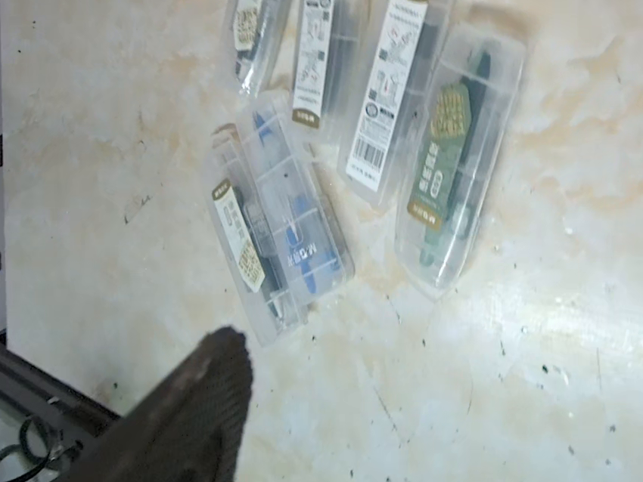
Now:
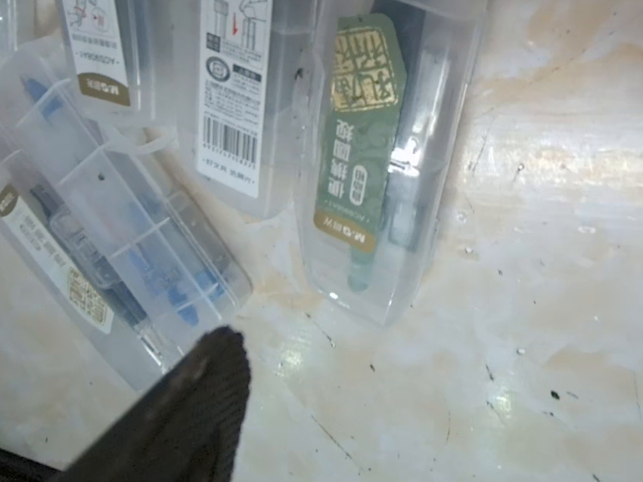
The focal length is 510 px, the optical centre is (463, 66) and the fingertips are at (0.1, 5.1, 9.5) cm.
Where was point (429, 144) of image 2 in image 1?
[479, 163]
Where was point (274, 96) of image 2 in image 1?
[398, 128]
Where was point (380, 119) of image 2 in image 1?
[454, 143]
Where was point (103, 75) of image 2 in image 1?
[307, 109]
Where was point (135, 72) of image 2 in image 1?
[325, 109]
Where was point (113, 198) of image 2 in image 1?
[288, 190]
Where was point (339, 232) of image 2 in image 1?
[420, 216]
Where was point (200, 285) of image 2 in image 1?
[326, 257]
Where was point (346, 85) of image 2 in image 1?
[439, 122]
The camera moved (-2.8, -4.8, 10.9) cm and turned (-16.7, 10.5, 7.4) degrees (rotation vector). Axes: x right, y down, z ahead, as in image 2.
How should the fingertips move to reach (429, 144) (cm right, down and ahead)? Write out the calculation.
In image 1: (479, 163)
Lens distortion: small
Corrected for the turn = (479, 163) rotated by (16.7, -10.5, -7.4) degrees = (388, 16)
Shift in y = 16 − 144 = -128 px
Pixels from centre = 16 − 66 = -50 px
Depth = (focal length × move down − pixels from centre × move ahead) ÷ shift = (510 × (-4.8) − (-50) × 10.9) ÷ (-128) = (-2448 − (-545)) ÷ (-128) = -1903 ÷ (-128) = 14.9 cm
Right of the camera ≈ -1.0 cm
Down from the camera ≈ 2.1 cm
Offset = (right, down, depth) − fingertips = (-1.0, 2.1, 14.9) − (0.1, 5.1, 9.5) = (-1.1, -3.0, 5.4) cm
Would closing now pinch that exact spot? no
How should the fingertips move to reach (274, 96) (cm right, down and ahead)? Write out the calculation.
In image 1: (398, 128)
Lens distortion: small
Corrected for the turn = (398, 128) rotated by (16.7, -10.5, -7.4) degrees = (298, -8)
Shift in y = -8 − 96 = -104 px
Pixels from centre = -8 − 66 = -74 px
Depth = (focal length × move down − pixels from centre × move ahead) ÷ shift = (510 × (-4.8) − (-74) × 10.9) ÷ (-104) = (-2448 − (-806.6)) ÷ (-104) = -1641.4 ÷ (-104) = 15.8 cm
Right of the camera = (x − centre x) × depth ÷ focal length = (274 − 463) × 15.8 ÷ 510 = -5.9 cm
Down from the camera = (y − centre y) × depth ÷ focal length = (96 − 66) × 15.8 ÷ 510 = 0.9 cm
Offset = (right, down, depth) − fingertips = (-5.9, 0.9, 15.8) − (0.1, 5.1, 9.5) = (-6.0, -4.2, 6.3) cm
Would closing now pinch that exact spot? no
